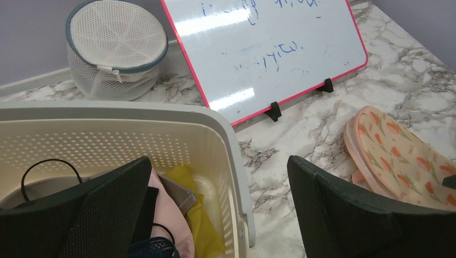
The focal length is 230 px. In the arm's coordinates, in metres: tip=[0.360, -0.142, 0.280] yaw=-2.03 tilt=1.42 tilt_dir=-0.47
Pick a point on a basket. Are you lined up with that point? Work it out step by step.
Basket: pixel (94, 134)
Going straight down, the gripper lands at: (211, 220)
Error right in the picture ~ -0.148 m
Error up in the picture ~ 0.083 m
Picture right, in the arm's axes = (cos(yaw), sin(yaw)) = (cos(-2.03), sin(-2.03)) = (-0.443, -0.896)
Picture up, in the arm's axes = (-sin(yaw), cos(yaw)) = (0.896, -0.443)
Move = error right * picture right + error up * picture up = -0.148 * (-0.443, -0.896) + 0.083 * (0.896, -0.443) = (0.140, 0.096) m
Goal = tip + move = (0.360, -0.142) + (0.140, 0.096) = (0.500, -0.046) m
Distance to move = sqrt(0.140**2 + 0.096**2) = 0.170 m
Lined up (within 0.02 m)? 0.170 >= 0.02, so no
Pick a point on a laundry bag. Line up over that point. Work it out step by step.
Laundry bag: pixel (116, 36)
Going straight down, the gripper lands at: (211, 220)
Error right in the picture ~ -0.181 m
Error up in the picture ~ 0.296 m
Picture right, in the arm's axes = (cos(yaw), sin(yaw)) = (cos(-2.03), sin(-2.03)) = (-0.443, -0.896)
Picture up, in the arm's axes = (-sin(yaw), cos(yaw)) = (0.896, -0.443)
Move = error right * picture right + error up * picture up = -0.181 * (-0.443, -0.896) + 0.296 * (0.896, -0.443) = (0.345, 0.031) m
Goal = tip + move = (0.360, -0.142) + (0.345, 0.031) = (0.705, -0.111) m
Distance to move = sqrt(0.345**2 + 0.031**2) = 0.346 m
Lined up to begin with (within 0.02 m)? 0.346 >= 0.02, so no
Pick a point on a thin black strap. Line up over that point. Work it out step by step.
Thin black strap: pixel (51, 159)
Going straight down, the gripper lands at: (211, 220)
Error right in the picture ~ -0.220 m
Error up in the picture ~ 0.068 m
Picture right, in the arm's axes = (cos(yaw), sin(yaw)) = (cos(-2.03), sin(-2.03)) = (-0.443, -0.896)
Picture up, in the arm's axes = (-sin(yaw), cos(yaw)) = (0.896, -0.443)
Move = error right * picture right + error up * picture up = -0.220 * (-0.443, -0.896) + 0.068 * (0.896, -0.443) = (0.158, 0.167) m
Goal = tip + move = (0.360, -0.142) + (0.158, 0.167) = (0.518, 0.025) m
Distance to move = sqrt(0.158**2 + 0.167**2) = 0.230 m
Lined up to begin with (within 0.02 m)? 0.230 >= 0.02, so no
